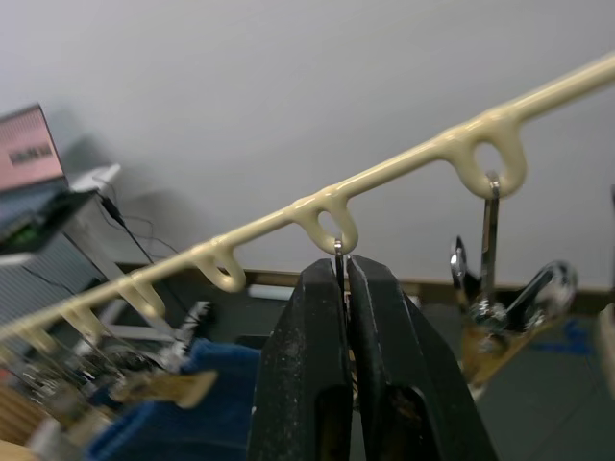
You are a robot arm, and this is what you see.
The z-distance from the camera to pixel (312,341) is 7cm.
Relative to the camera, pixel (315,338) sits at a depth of 7cm.
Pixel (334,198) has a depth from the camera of 11cm.
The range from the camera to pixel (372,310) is 7cm.
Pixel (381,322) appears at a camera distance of 7cm.
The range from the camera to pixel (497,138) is 10cm.
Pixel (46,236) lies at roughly 91cm from the camera.
